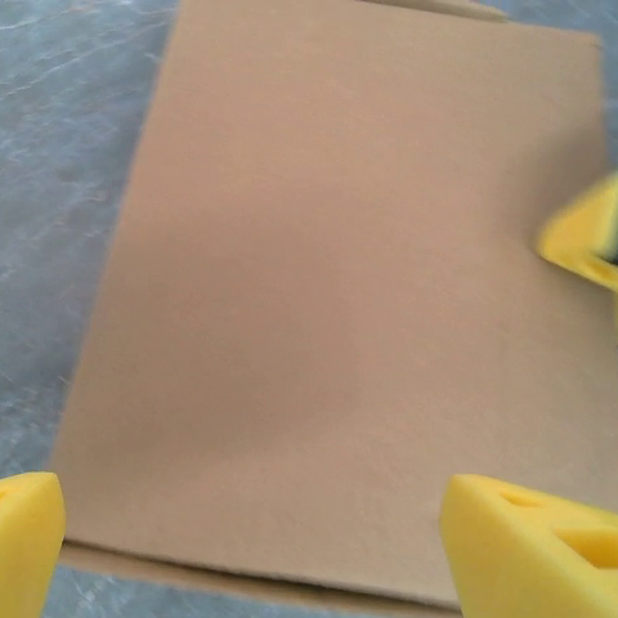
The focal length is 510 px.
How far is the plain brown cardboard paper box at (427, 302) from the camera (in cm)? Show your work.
Physical size ≈ 20.3 cm
Endpoints: (98, 299), (609, 304)
Apparent size = sqrt((609 - 98)^2 + (304 - 299)^2) = 511 px
Distance = focal length * physical size / apparent size = 510 * 20.3 / 511 = 20.3 cm
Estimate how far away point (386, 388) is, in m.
0.187
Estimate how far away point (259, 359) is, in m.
0.187
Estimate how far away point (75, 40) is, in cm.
30.4
